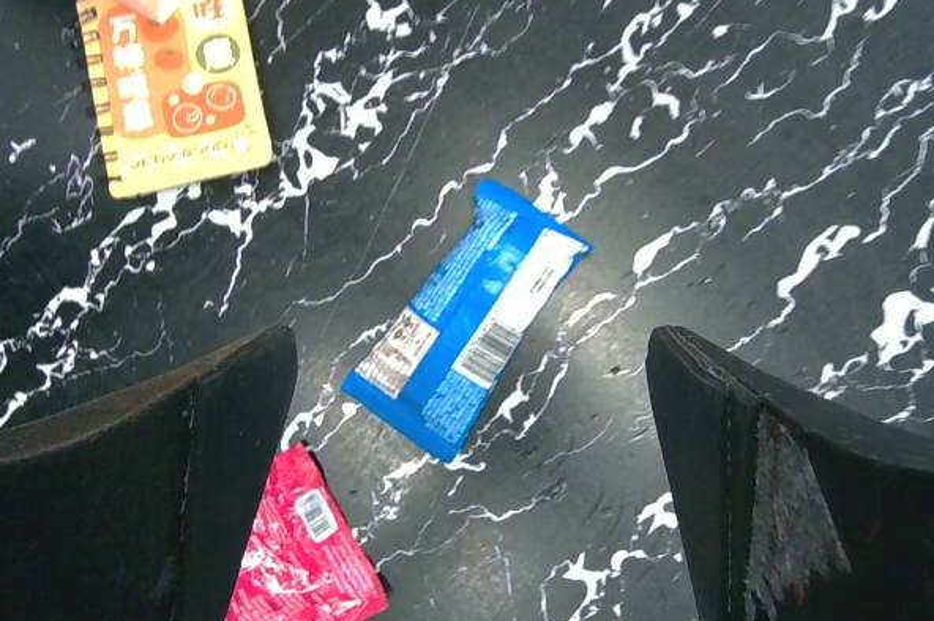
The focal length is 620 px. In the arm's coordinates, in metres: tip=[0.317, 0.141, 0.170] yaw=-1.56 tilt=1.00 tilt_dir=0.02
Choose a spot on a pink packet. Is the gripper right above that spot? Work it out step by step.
Pink packet: pixel (306, 585)
Going straight down, the gripper lands at: (486, 339)
Gap right in the image ≈ -0.084 m
Gap up in the image ≈ -0.114 m
Image right, in the arm's axes = (cos(yaw), sin(yaw)) = (cos(-1.56), sin(-1.56)) = (0.011, -1.000)
Image up, in the arm's axes = (-sin(yaw), cos(yaw)) = (1.000, 0.011)
Move = gap right · image right + gap up · image up = -0.084 · (0.011, -1.000) + (-0.114) · (1.000, 0.011) = (-0.115, 0.083) m
Target = tip + move = (0.317, 0.141) + (-0.115, 0.083) = (0.202, 0.224) m
Distance to move = √((-0.115)² + 0.083²) = 0.142 m
Lined up (within 0.02 m)? 0.142 ≥ 0.02, so no
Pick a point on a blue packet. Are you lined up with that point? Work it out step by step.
Blue packet: pixel (426, 379)
Going straight down, the gripper lands at: (486, 339)
Gap right in the image ≈ -0.027 m
Gap up in the image ≈ -0.018 m
Image right, in the arm's axes = (cos(yaw), sin(yaw)) = (cos(-1.56), sin(-1.56)) = (0.011, -1.000)
Image up, in the arm's axes = (-sin(yaw), cos(yaw)) = (1.000, 0.011)
Move = gap right · image right + gap up · image up = -0.027 · (0.011, -1.000) + (-0.018) · (1.000, 0.011) = (-0.018, 0.027) m
Target = tip + move = (0.317, 0.141) + (-0.018, 0.027) = (0.299, 0.168) m
Distance to move = √((-0.018)² + 0.027²) = 0.032 m
Lined up (within 0.02 m)? 0.032 ≥ 0.02, so no
